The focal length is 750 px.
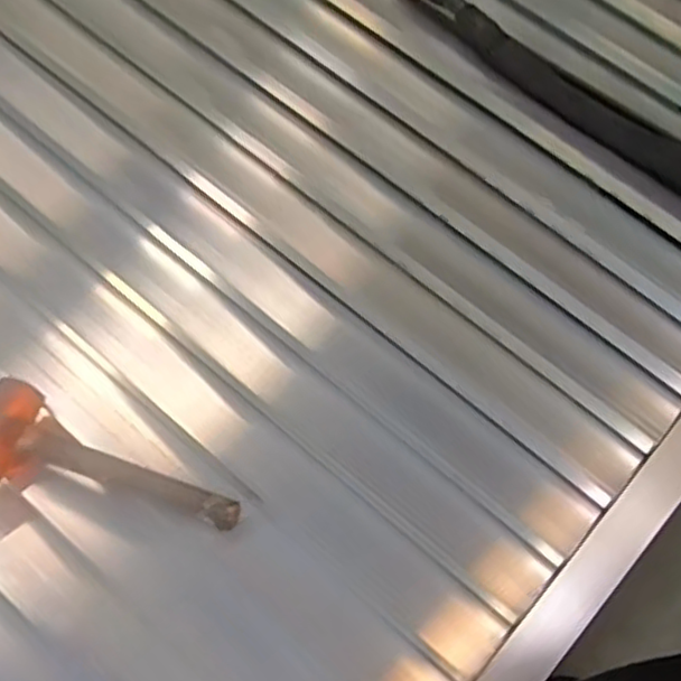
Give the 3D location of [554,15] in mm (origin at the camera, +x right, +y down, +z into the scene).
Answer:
(278, -415, 982)

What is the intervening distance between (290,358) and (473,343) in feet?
0.663

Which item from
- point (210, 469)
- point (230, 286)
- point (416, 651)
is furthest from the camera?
point (230, 286)

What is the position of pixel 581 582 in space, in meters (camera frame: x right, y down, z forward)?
(0.249, 0.250, 0.731)

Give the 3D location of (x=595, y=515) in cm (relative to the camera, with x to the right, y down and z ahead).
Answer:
(26.2, 18.0, 73.3)

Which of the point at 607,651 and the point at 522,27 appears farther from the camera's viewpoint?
the point at 607,651

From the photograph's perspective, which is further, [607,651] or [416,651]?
[607,651]

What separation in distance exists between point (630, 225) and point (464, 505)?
0.383 meters

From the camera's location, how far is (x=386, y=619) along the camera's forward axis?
0.722 metres

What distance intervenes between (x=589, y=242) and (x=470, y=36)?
1.024 feet

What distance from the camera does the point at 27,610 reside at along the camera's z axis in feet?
2.433

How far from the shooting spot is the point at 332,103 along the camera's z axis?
97.3 centimetres

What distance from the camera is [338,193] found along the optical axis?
0.908m

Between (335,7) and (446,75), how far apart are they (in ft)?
0.595

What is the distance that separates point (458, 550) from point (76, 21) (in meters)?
0.837

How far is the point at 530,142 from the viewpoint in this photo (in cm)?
91.7

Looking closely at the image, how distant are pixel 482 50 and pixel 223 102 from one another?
32.9cm

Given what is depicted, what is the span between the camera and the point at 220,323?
2.802ft

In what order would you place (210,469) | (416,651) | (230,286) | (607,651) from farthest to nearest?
(607,651), (230,286), (210,469), (416,651)

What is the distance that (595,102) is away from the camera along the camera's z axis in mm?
898

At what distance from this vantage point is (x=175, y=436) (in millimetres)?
803

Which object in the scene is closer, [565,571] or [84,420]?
[565,571]

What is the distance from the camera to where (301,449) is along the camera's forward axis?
2.596ft
